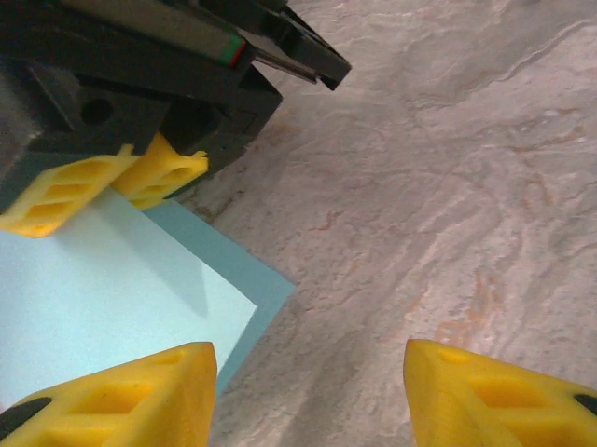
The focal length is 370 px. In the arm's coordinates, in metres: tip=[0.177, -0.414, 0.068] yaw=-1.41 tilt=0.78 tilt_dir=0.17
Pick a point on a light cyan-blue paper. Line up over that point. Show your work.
Light cyan-blue paper: at (103, 293)
Going straight down, the gripper lands at: (309, 357)
Offset right in the picture ≈ -0.065 m
Offset up in the picture ≈ 0.019 m
Picture right, in the arm's axes = (cos(yaw), sin(yaw)) = (cos(-1.41), sin(-1.41)) = (0.160, -0.987)
Picture up, in the arm's axes = (-sin(yaw), cos(yaw)) = (0.987, 0.160)
Move = offset right * picture right + offset up * picture up = -0.065 * (0.160, -0.987) + 0.019 * (0.987, 0.160) = (0.008, 0.067) m
Target = tip + move = (0.177, -0.414) + (0.008, 0.067) = (0.185, -0.347) m
Length of the move = sqrt(0.008^2 + 0.067^2) = 0.067 m
Already lined up (within 0.02 m)? 0.067 >= 0.02, so no
